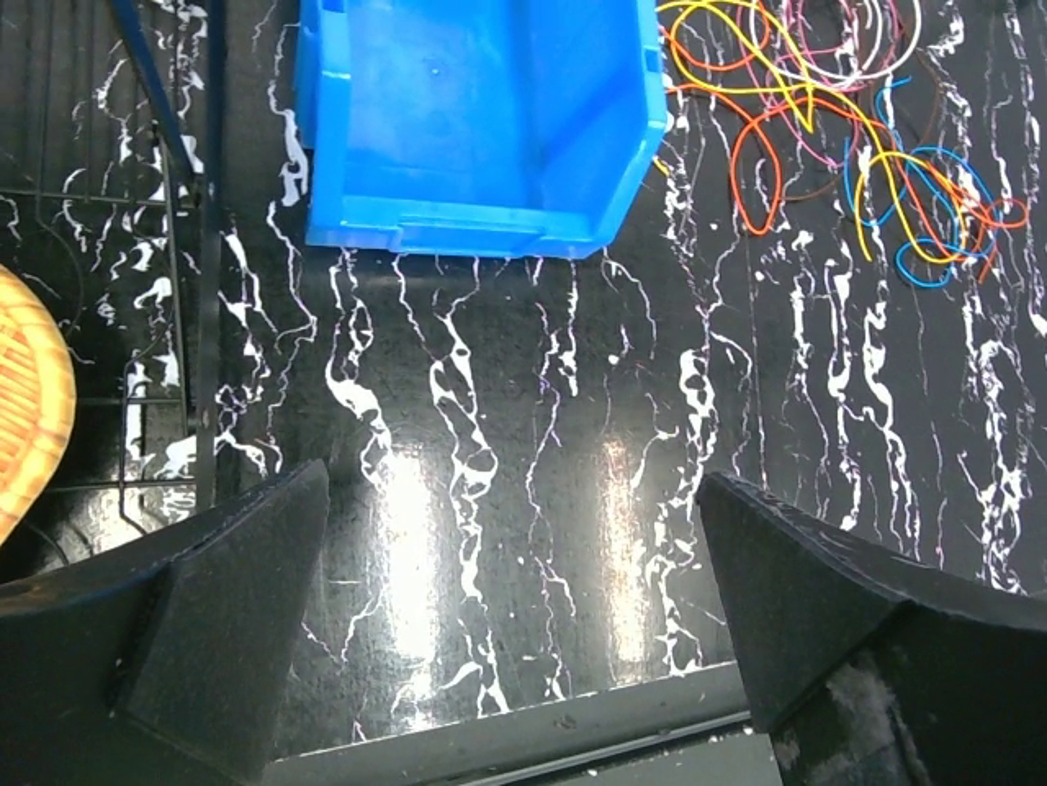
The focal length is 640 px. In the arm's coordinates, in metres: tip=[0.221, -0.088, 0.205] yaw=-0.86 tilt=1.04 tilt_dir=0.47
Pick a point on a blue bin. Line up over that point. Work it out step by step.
Blue bin: pixel (475, 126)
Spot straight below the gripper: (374, 477)
Offset right in the picture ≈ 0.049 m
Offset up in the picture ≈ 0.203 m
Picture right, in the arm's axes = (cos(yaw), sin(yaw)) = (cos(-0.86), sin(-0.86)) = (0.652, -0.758)
Picture up, in the arm's axes = (-sin(yaw), cos(yaw)) = (0.758, 0.652)
Move = offset right · picture right + offset up · picture up = 0.049 · (0.652, -0.758) + 0.203 · (0.758, 0.652) = (0.186, 0.095) m
Target = tip + move = (0.221, -0.088) + (0.186, 0.095) = (0.407, 0.007) m
Length of the move = √(0.186² + 0.095²) = 0.209 m
Lined up before the move (within 0.02 m)? 0.209 ≥ 0.02, so no
